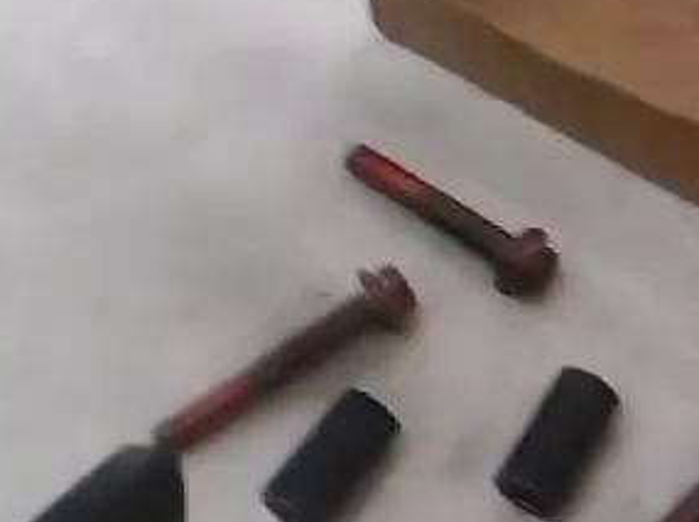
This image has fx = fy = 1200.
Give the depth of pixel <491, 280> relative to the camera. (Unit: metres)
~0.332 metres
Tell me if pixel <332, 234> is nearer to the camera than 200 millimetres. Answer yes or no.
No
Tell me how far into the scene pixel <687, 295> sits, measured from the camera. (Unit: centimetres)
~32.1 centimetres
